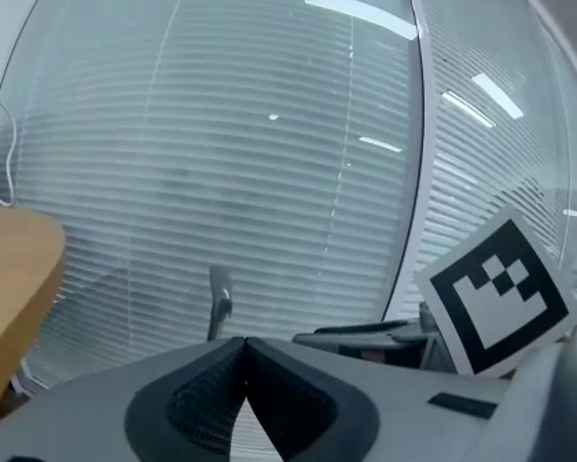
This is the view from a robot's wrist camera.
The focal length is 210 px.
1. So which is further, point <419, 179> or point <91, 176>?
Point <419, 179>.
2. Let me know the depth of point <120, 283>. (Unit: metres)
0.299 m.
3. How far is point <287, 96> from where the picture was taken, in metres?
0.318 m.
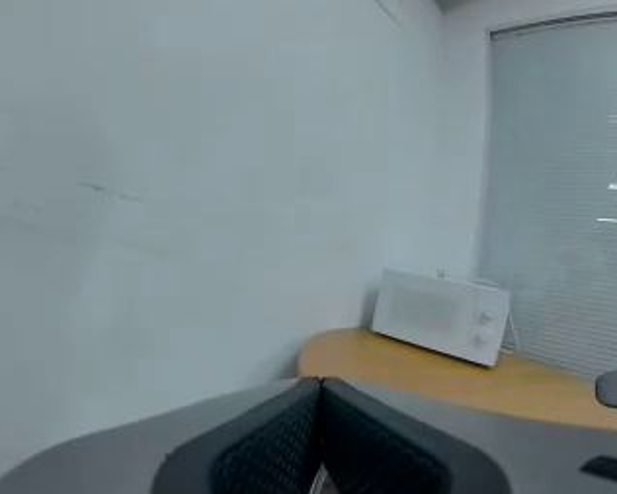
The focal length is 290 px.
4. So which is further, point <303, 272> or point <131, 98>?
Point <303, 272>.
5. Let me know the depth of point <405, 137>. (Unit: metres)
1.078 m.
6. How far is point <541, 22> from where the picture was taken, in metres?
0.930 m.
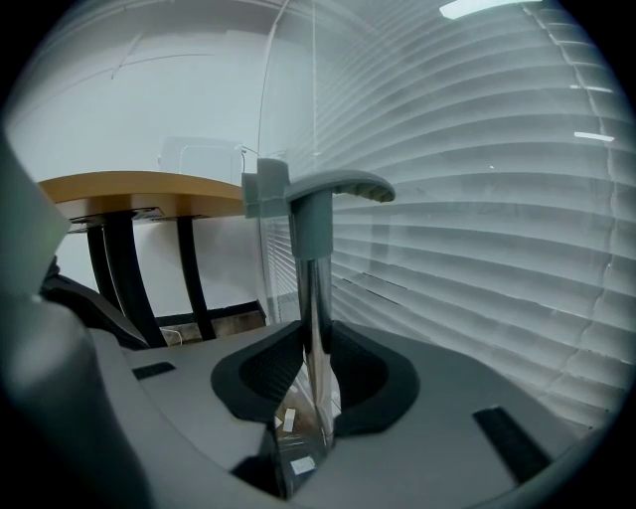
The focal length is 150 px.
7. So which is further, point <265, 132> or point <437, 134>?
Point <265, 132>.
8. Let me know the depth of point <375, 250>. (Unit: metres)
0.166 m.
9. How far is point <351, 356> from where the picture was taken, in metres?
0.071 m.
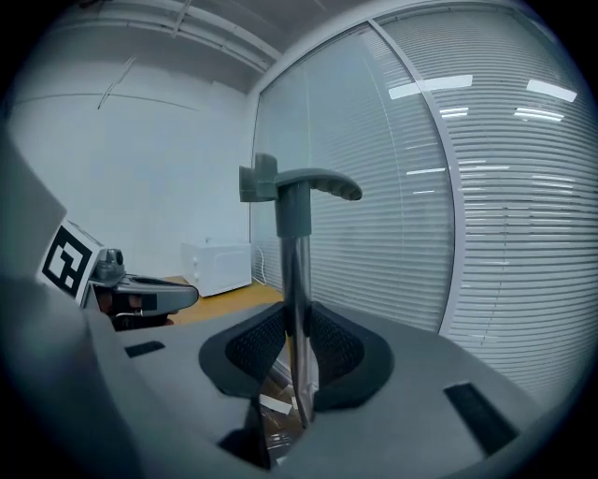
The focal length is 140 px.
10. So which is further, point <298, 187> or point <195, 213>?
Point <195, 213>.
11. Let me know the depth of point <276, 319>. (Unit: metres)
0.086 m.
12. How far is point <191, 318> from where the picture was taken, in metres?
0.374 m.
